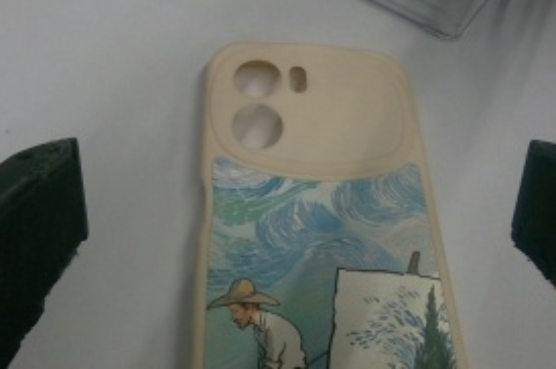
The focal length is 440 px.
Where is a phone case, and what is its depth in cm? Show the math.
Position in the image: (315, 217)
Opposite edges: (205, 205), (435, 205)
Span in pixels = 435 - 205 = 230 px
True span ≈ 7.8 cm
Depth = focal length * true span / span in pixels = 440 * 7.8 / 230 = 14.9 cm
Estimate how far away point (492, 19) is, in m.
0.214
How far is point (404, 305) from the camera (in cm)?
13.2
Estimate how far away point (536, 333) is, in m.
0.145
